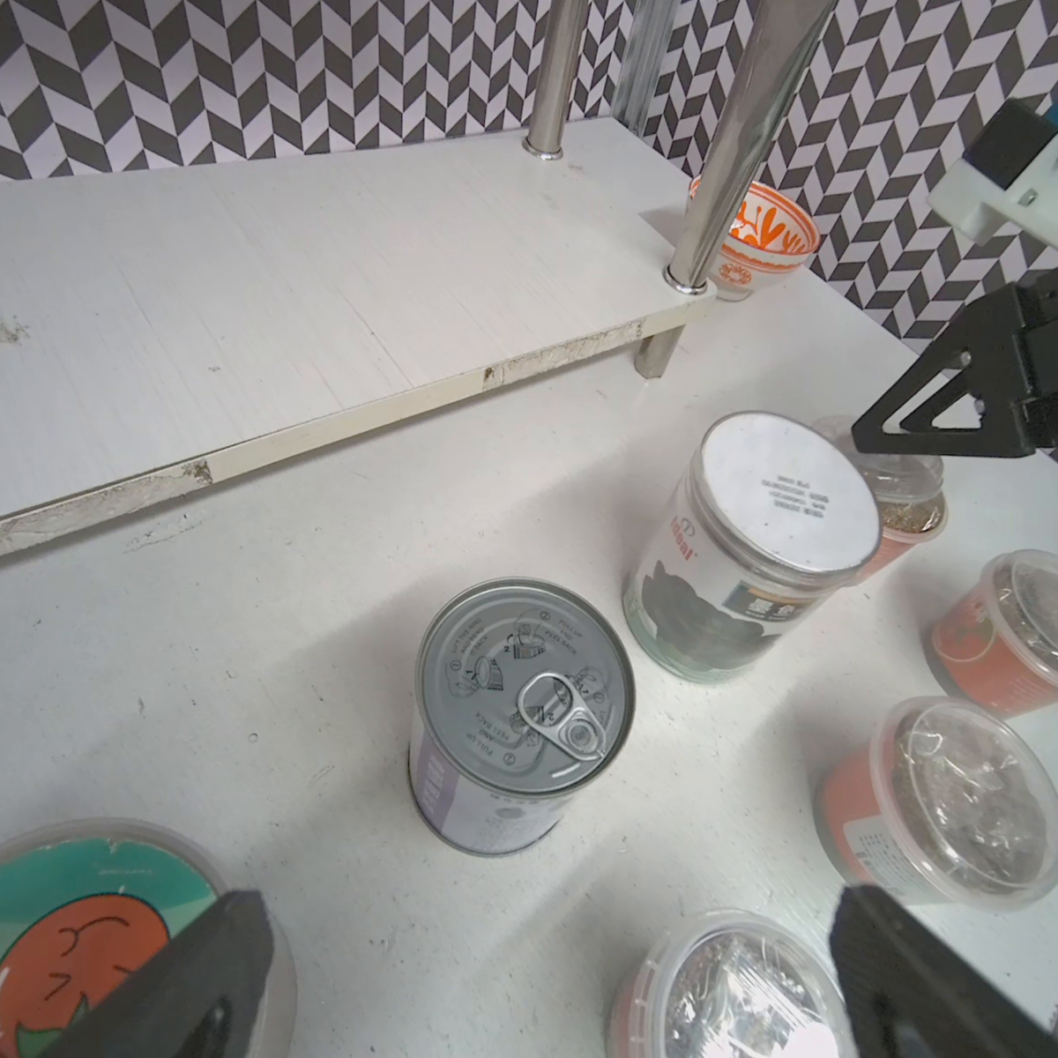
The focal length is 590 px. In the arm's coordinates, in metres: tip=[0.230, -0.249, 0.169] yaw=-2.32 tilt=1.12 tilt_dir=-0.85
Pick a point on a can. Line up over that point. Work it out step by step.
Can: pixel (527, 689)
Going straight down, the gripper lands at: (431, 971)
Gap right in the picture ≈ 0.019 m
Gap up in the picture ≈ 0.069 m
Picture right, in the arm's axes = (cos(yaw), sin(yaw)) = (cos(-2.32), sin(-2.32)) = (-0.681, -0.732)
Picture up, in the arm's axes = (-sin(yaw), cos(yaw)) = (0.732, -0.681)
Move = gap right * picture right + gap up * picture up = 0.019 * (-0.681, -0.732) + 0.069 * (0.732, -0.681) = (0.038, -0.061) m
Goal = tip + move = (0.230, -0.249) + (0.038, -0.061) = (0.268, -0.310) m
Distance to move = sqrt(0.038^2 + (-0.061)^2) = 0.072 m
Lined up before moving (within 0.02 m)? 0.072 >= 0.02, so no
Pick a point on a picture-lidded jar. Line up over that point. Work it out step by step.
Picture-lidded jar: pixel (768, 534)
Going straight down, the gripper lands at: (431, 971)
Gap right in the picture ≈ 0.112 m
Gap up in the picture ≈ 0.132 m
Picture right, in the arm's axes = (cos(yaw), sin(yaw)) = (cos(-2.32), sin(-2.32)) = (-0.681, -0.732)
Picture up, in the arm's axes = (-sin(yaw), cos(yaw)) = (0.732, -0.681)
Move = gap right * picture right + gap up * picture up = 0.112 * (-0.681, -0.732) + 0.132 * (0.732, -0.681) = (0.020, -0.172) m
Goal = tip + move = (0.230, -0.249) + (0.020, -0.172) = (0.250, -0.421) m
Distance to move = sqrt(0.020^2 + (-0.172)^2) = 0.173 m
Lined up before moving (within 0.02 m)? 0.173 >= 0.02, so no
